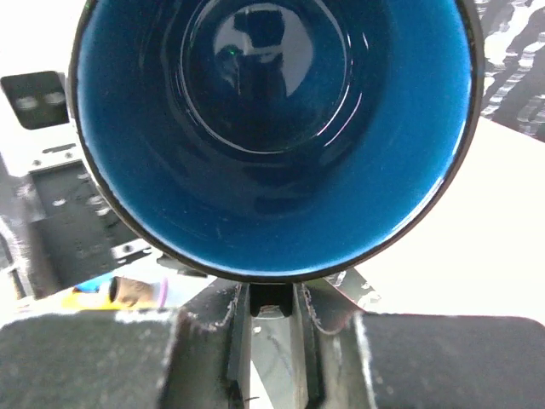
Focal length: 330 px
<question>hey which is further back, the surface at 210,112 or the surface at 422,53</question>
<answer>The surface at 210,112.</answer>
<question>What depth would a depth sensor at the camera report for the surface at 334,160? Use centimetres. Round it.</question>
<answer>13cm.</answer>
<question>If I'm looking through this camera, how far away is the surface at 360,159? Use centimetres. Round it.</question>
<answer>12cm.</answer>
